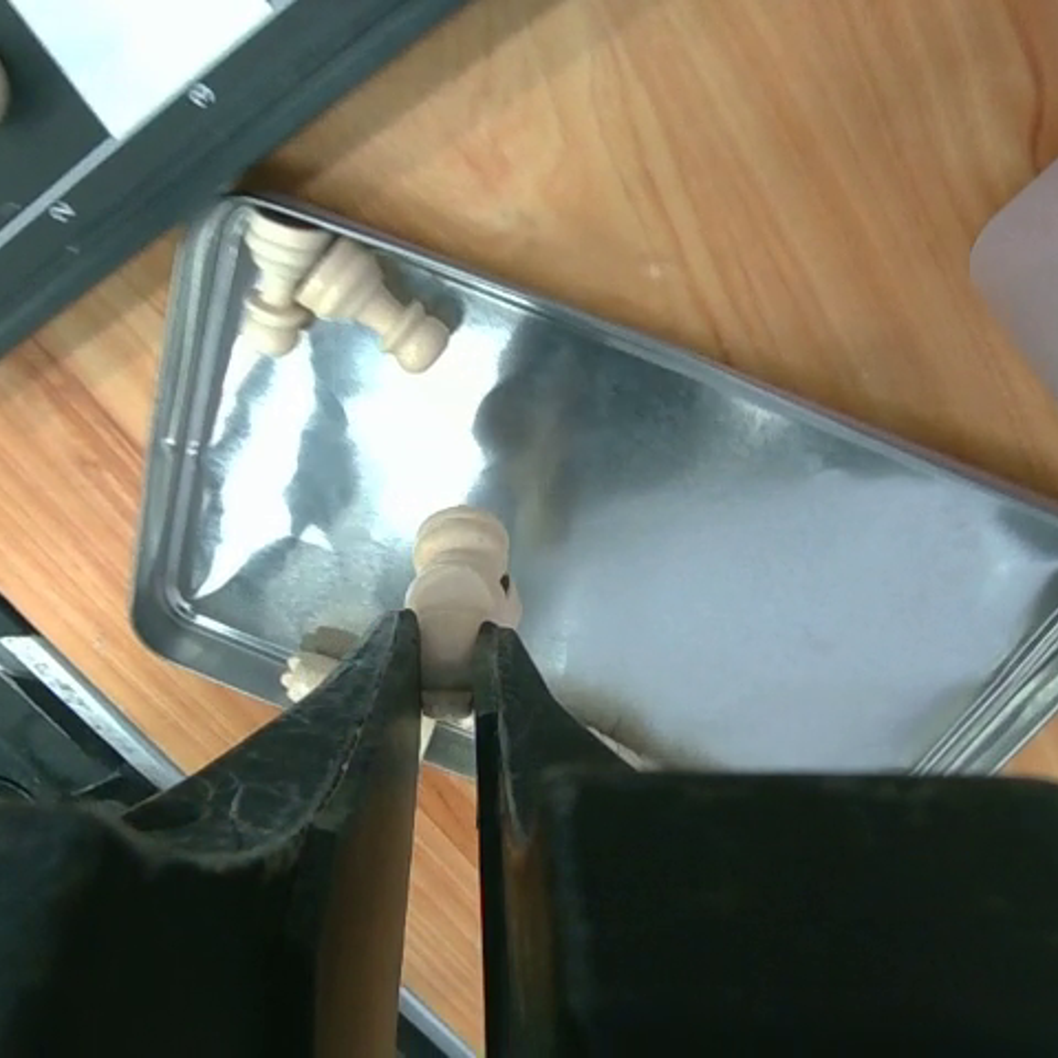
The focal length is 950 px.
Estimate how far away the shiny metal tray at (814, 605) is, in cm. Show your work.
Real span ~ 19.6 cm
Edges: (160, 404), (1026, 737)
Apparent span = sqrt((1026 - 160)**2 + (737 - 404)**2) = 928 px
Distance from the camera = focal length * real span / apparent span = 950 * 19.6 / 928 = 20.1 cm
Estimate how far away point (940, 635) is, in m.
0.201
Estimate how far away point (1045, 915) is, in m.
0.031
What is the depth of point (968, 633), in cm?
19.9
